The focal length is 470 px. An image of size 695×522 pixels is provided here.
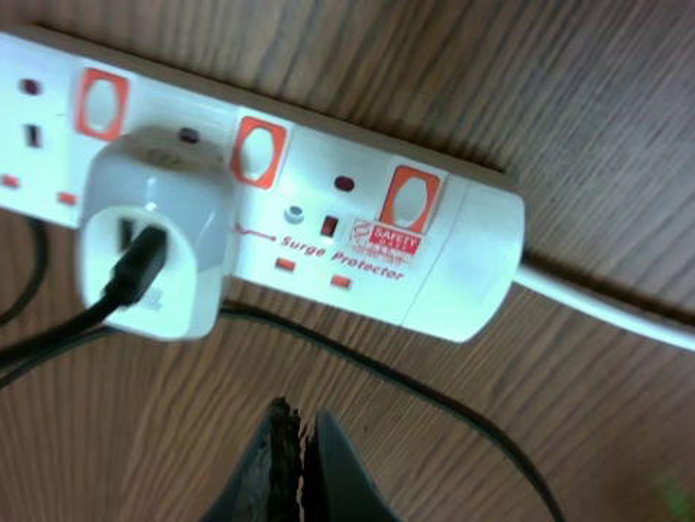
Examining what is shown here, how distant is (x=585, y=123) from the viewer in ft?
0.55

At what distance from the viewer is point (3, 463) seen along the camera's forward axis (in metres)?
0.31

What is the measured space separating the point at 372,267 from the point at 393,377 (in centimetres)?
8.5

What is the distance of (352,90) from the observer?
0.17 meters

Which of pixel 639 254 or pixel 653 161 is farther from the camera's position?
pixel 639 254

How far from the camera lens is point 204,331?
16.3 centimetres

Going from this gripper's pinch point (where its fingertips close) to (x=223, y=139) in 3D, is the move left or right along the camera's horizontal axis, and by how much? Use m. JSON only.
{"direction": "left", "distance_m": 0.034}

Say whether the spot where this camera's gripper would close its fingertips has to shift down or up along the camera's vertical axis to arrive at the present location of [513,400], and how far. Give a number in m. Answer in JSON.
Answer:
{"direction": "down", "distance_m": 0.037}

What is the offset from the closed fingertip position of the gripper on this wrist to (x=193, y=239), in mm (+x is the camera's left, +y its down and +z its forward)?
(38, -41, 42)

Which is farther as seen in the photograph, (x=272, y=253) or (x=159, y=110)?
(x=272, y=253)

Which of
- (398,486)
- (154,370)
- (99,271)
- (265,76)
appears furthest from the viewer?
(398,486)

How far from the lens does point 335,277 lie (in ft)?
0.59

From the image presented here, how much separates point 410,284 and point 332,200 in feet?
0.15

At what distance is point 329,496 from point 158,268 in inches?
3.72

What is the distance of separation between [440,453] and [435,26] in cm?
22.3

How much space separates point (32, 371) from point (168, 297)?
17.6 centimetres

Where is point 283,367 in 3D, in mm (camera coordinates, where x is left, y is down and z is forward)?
(34, 55, 243)

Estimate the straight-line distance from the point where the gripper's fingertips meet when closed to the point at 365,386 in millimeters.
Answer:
157

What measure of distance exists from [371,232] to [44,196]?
12.2 cm

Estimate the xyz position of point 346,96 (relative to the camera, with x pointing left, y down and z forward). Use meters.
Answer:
(0.001, -0.058, 0.167)

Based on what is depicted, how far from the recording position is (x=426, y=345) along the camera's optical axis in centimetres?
22.9

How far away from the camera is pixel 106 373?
0.26m

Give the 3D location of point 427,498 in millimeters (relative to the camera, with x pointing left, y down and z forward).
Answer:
(-50, 149, 299)

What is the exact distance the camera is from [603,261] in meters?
0.20

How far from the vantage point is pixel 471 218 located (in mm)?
164

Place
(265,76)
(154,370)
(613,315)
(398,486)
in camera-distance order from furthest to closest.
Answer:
(398,486), (154,370), (613,315), (265,76)
